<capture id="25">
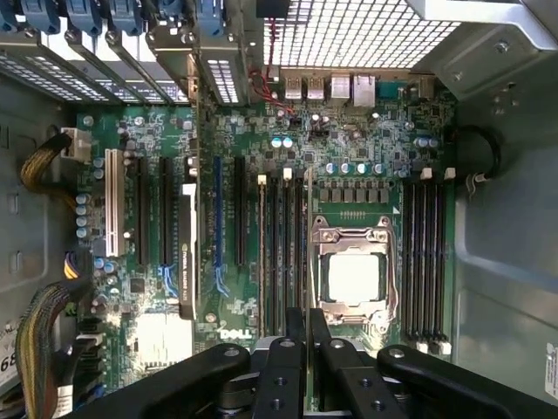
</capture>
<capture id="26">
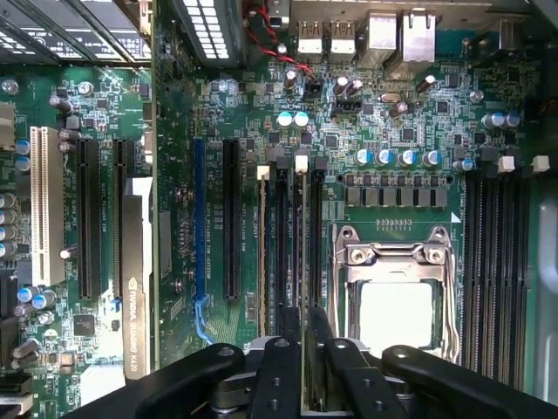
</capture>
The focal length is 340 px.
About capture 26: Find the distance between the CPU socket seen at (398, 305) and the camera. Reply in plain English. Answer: Seen from the camera, the CPU socket seen at (398, 305) lies at a depth of 19.9 cm.
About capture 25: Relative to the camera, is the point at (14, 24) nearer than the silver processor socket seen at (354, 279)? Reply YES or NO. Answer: YES.
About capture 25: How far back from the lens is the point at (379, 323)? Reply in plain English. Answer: The range from the camera to the point at (379, 323) is 29.6 cm.
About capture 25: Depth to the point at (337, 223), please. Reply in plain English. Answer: Judging by eye, the point at (337, 223) is 29.4 cm from the camera.
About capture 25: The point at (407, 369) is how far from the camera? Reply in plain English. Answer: The camera sees the point at (407, 369) at a depth of 9.4 cm.
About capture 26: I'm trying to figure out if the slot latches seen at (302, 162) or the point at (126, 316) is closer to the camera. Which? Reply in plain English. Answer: Of the slot latches seen at (302, 162) and the point at (126, 316), nearest the camera position is the point at (126, 316).
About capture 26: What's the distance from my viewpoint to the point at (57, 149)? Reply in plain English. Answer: Looking through the camera, the point at (57, 149) is about 18.7 cm away.
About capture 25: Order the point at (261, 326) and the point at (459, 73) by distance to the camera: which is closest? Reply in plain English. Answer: Between the point at (459, 73) and the point at (261, 326), the nearer to the camera turns out to be the point at (459, 73).
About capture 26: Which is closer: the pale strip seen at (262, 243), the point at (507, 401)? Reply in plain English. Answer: From the camera's viewpoint, the closer of the pale strip seen at (262, 243) and the point at (507, 401) is the point at (507, 401).
